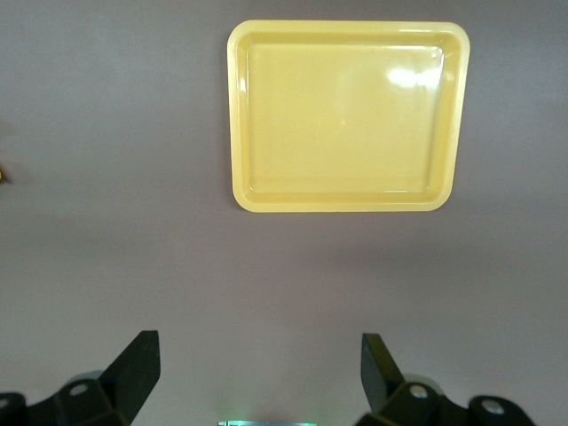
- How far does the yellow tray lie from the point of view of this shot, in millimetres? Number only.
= 511
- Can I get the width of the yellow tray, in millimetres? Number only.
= 331
